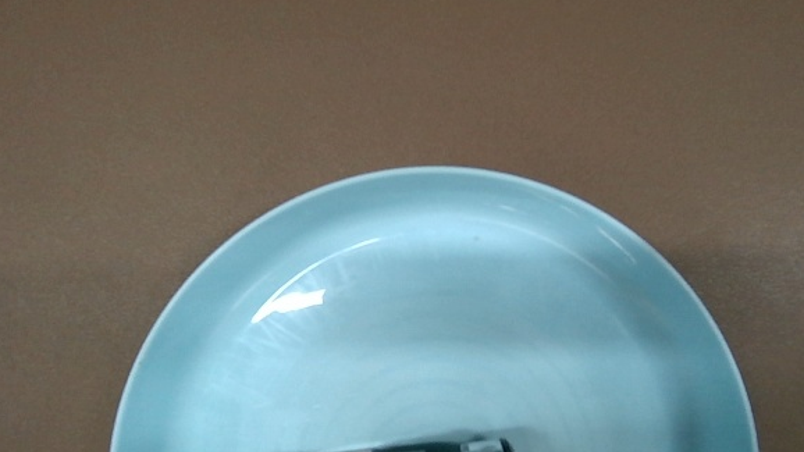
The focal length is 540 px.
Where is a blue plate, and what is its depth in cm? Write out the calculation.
Position in the image: (419, 302)
Opposite edges: (121, 401), (746, 401)
Apparent size = 746 - 121 = 625 px
Real size ≈ 17.7 cm
Distance from the camera = focal length × real size / apparent size = 540 × 17.7 / 625 = 15.3 cm
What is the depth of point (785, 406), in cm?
17.4
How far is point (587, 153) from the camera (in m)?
0.170
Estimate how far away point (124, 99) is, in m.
0.167
